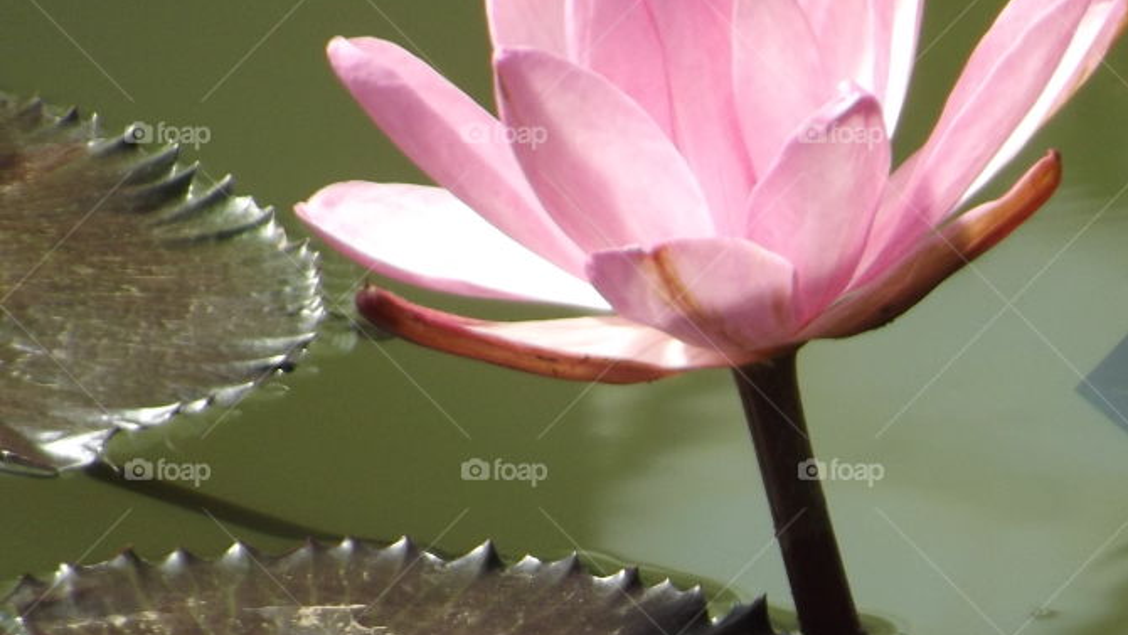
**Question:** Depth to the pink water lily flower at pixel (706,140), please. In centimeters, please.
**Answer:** 57.7

